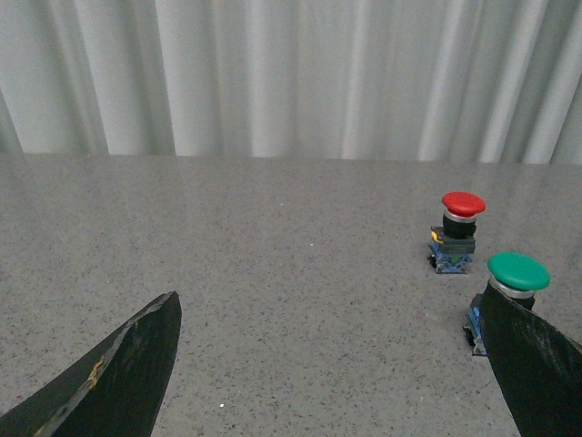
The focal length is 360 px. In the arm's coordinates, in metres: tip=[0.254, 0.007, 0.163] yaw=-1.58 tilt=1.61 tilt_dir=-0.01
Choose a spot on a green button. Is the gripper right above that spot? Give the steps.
Green button: pixel (514, 285)
Going straight down, the gripper lands: below the image
Error right in the image ≈ 0.141 m
Error up in the image ≈ 0.111 m
Image right, in the arm's axes = (cos(yaw), sin(yaw)) = (cos(-1.58), sin(-1.58)) = (-0.009, -1.000)
Image up, in the arm's axes = (-sin(yaw), cos(yaw)) = (1.000, -0.009)
Move = error right · image right + error up · image up = 0.141 · (-0.009, -1.000) + 0.111 · (1.000, -0.009) = (0.110, -0.142) m
Target = tip + move = (0.254, 0.007) + (0.110, -0.142) = (0.364, -0.135) m
Length of the move = √(0.110² + (-0.142)²) = 0.180 m
Lined up (within 0.02 m)? 0.180 ≥ 0.02, so no
